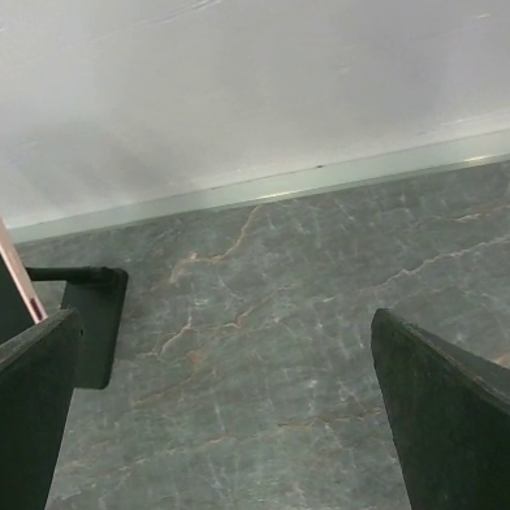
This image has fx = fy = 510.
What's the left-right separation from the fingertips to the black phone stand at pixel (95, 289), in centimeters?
Looks like 13.1 cm left.

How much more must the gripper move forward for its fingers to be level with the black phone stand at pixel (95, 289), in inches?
Approximately 8.4 in.

